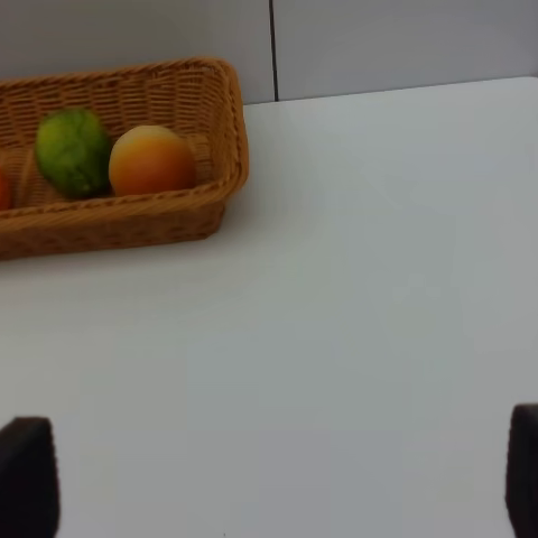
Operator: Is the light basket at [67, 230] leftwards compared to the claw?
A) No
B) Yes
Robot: B
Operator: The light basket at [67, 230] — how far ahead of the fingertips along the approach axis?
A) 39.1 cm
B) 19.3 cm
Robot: A
